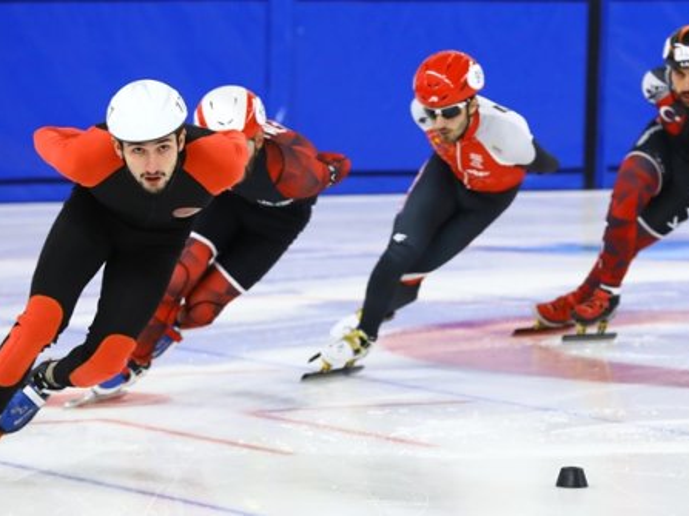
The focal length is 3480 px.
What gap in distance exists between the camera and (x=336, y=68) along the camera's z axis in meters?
32.2

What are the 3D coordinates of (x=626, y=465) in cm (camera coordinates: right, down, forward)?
(89, 66, 1103)

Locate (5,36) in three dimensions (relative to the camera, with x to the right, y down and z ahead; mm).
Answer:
(-2911, -1905, 29868)

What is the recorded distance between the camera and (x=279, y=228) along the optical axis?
14.3 meters

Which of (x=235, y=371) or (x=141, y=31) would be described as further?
(x=141, y=31)

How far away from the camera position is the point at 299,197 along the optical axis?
1370 cm

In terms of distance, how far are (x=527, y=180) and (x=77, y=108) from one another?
5.58 m

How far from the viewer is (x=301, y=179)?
13538 mm

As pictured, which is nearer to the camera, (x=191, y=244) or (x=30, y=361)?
(x=30, y=361)

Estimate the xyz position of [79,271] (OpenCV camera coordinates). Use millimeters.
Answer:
(-820, 43, 10759)

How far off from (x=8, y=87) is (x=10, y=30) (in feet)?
1.63

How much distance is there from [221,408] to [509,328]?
4014 millimetres

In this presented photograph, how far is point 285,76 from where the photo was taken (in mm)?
31840

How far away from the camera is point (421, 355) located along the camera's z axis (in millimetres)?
15613

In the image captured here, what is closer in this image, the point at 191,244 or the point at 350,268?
the point at 191,244

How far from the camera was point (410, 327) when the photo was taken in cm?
1727

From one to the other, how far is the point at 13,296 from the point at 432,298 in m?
2.34

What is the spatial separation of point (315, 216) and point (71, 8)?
3246 millimetres

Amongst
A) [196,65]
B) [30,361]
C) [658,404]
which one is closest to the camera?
[30,361]

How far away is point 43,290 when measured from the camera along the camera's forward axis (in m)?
10.7

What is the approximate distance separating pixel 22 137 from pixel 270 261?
16.2 metres

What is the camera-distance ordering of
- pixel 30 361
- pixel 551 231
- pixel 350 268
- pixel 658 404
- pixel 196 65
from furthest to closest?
1. pixel 196 65
2. pixel 551 231
3. pixel 350 268
4. pixel 658 404
5. pixel 30 361

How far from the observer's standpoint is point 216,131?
1164 cm
